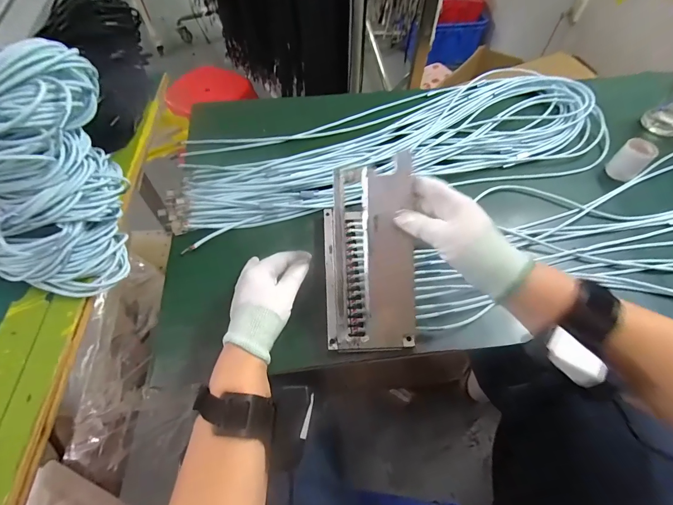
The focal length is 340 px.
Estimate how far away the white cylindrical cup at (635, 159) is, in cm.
53.2
